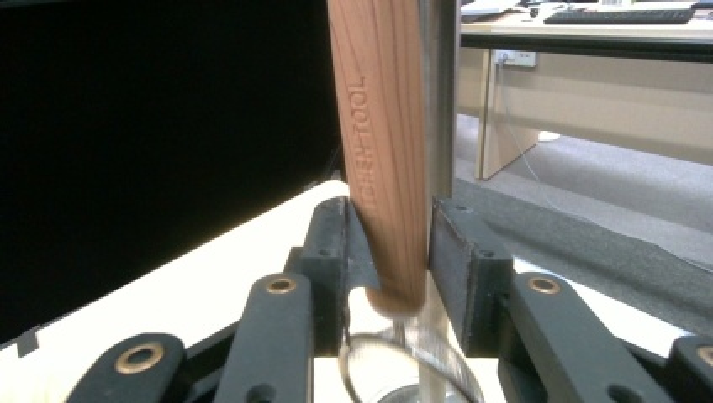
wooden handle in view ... yes
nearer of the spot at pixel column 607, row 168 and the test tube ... not found
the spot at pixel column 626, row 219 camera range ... 1.652 meters
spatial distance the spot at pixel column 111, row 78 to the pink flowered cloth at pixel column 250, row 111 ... not in view
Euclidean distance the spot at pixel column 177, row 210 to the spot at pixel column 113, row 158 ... 0.239 meters
